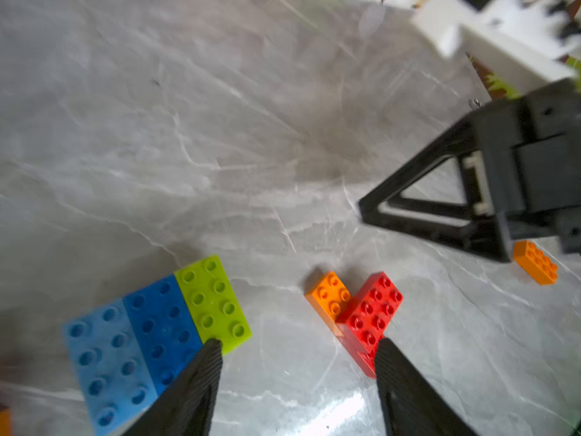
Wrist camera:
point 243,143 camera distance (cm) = 27.4
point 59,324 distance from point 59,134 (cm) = 14.6
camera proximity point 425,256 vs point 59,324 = point 59,324
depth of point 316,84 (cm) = 34.5
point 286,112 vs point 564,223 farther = point 286,112
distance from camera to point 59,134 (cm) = 21.5
